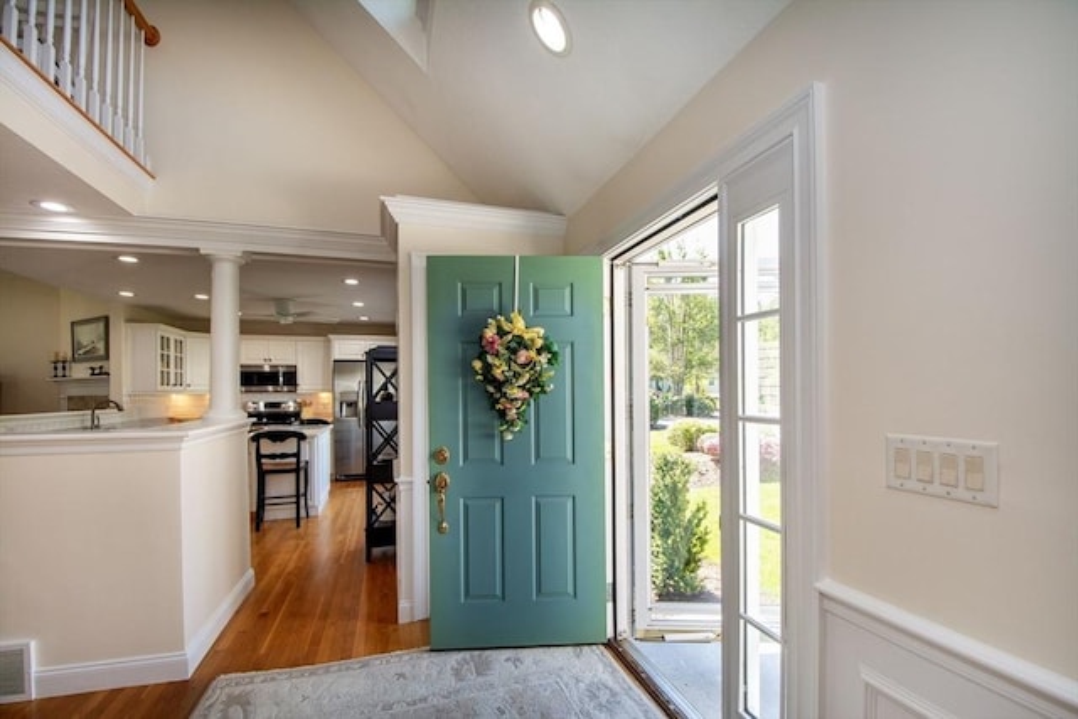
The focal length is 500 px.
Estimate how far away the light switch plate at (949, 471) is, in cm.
96.0
